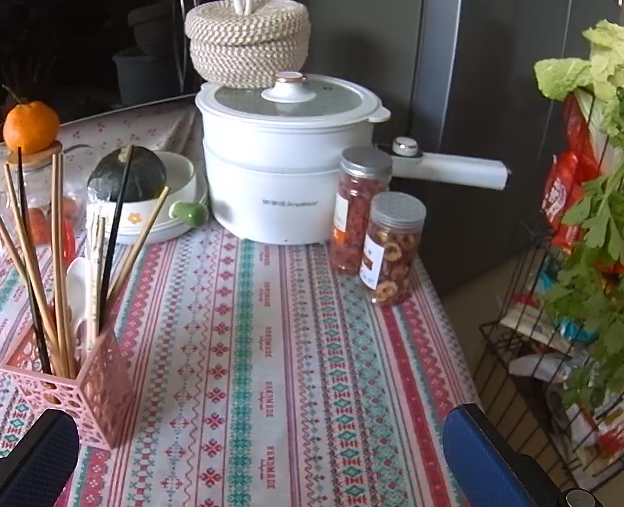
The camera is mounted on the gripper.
the spot at pixel (x=289, y=81) depth from viewpoint ... 0.515 m
distance camera to the spot at pixel (x=89, y=137) ... 0.669 m
the spot at pixel (x=56, y=170) camera distance ... 0.285 m
the spot at pixel (x=73, y=158) z distance from camera ... 0.546 m
estimated depth of the spot at pixel (x=586, y=451) ... 0.422 m
